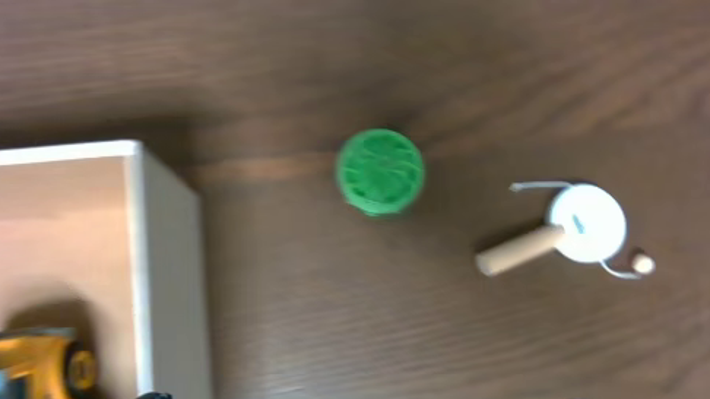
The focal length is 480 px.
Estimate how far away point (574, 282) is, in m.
0.312
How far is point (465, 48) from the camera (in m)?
0.328
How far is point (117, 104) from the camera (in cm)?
31.3
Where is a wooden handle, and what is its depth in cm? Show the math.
Pixel: (531, 246)
Edges: (478, 268), (564, 231)
Apparent size = √((564 − 478)² + (268 − 231)²) = 94 px
Physical size ≈ 6.2 cm
Depth = focal length × physical size ÷ apparent size = 480 × 6.2 ÷ 94 = 31.7 cm
